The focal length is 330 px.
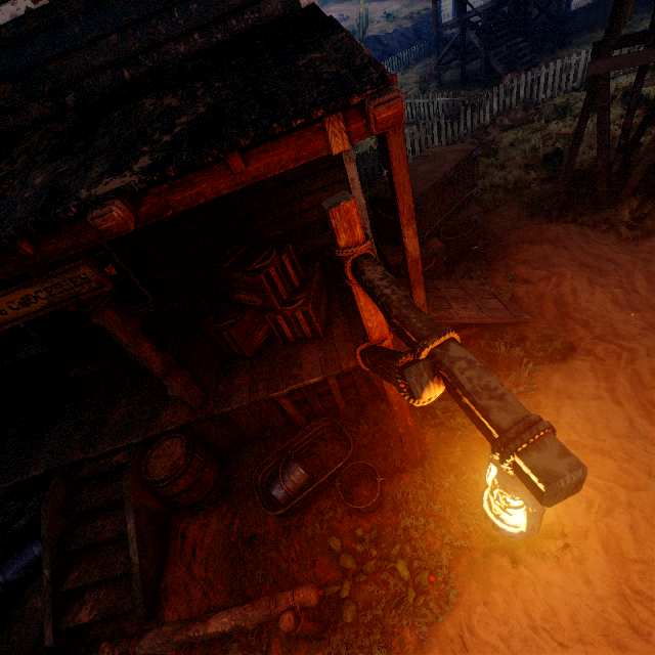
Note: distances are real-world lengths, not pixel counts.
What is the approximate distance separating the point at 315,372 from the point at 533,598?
299 cm

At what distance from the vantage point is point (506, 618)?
2881 millimetres

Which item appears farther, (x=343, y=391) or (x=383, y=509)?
(x=343, y=391)

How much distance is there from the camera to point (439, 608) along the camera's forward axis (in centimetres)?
304

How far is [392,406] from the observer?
3092 mm

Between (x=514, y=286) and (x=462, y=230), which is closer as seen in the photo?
(x=514, y=286)

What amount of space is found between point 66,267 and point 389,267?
14.9 ft

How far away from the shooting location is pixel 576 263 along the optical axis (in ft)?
17.0

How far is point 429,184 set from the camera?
17.6 ft

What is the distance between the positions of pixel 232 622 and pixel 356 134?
3.97 metres

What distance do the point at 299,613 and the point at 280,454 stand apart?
6.09ft

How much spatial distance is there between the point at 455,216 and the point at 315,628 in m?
6.28

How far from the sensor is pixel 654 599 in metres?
2.70

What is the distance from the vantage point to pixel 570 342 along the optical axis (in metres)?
4.34

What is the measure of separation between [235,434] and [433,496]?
2749 millimetres

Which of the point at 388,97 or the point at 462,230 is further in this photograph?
the point at 462,230

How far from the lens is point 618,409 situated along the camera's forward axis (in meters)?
3.78

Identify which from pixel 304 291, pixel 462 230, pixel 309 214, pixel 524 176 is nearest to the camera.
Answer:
pixel 304 291

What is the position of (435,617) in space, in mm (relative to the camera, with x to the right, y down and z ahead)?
(991, 2663, 3006)

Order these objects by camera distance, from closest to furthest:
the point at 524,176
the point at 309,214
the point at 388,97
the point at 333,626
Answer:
the point at 388,97, the point at 333,626, the point at 309,214, the point at 524,176

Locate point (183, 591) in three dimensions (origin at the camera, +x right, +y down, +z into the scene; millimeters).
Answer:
(-1678, 3076, 3822)

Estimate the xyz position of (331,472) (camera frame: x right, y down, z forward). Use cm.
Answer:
(4, 171, 387)

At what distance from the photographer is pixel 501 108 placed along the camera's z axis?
10906 millimetres
